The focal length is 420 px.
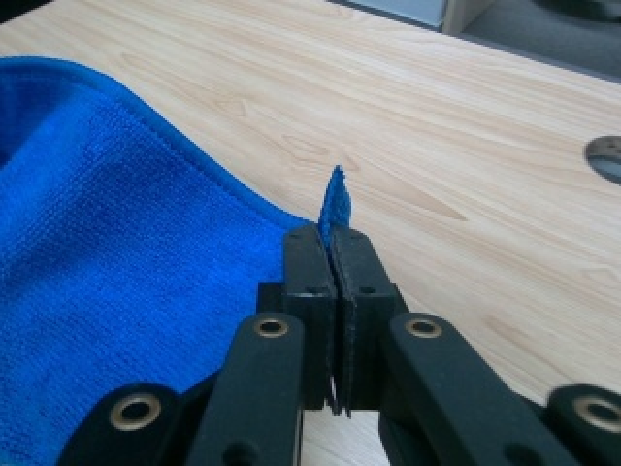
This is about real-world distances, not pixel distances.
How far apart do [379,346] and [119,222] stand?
123 millimetres

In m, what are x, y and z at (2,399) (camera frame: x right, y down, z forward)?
(-0.094, 0.051, 0.122)

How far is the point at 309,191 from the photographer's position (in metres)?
0.264

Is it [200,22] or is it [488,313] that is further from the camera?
[200,22]

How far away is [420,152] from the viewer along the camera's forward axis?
28.5 centimetres

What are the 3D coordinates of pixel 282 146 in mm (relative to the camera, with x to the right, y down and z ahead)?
(-20, -60, 291)

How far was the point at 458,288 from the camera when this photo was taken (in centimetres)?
22.1

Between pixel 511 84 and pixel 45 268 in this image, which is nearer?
pixel 45 268

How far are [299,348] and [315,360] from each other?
15 millimetres

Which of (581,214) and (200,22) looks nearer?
(581,214)

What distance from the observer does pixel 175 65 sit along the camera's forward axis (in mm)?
359

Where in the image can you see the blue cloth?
(70, 282)

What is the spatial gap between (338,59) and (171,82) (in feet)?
0.463

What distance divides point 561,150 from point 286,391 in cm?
29.2

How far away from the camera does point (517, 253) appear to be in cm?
23.4

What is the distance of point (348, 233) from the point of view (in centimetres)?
10.7

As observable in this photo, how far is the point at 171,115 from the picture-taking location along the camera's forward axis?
316mm

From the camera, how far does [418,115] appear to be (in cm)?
30.9
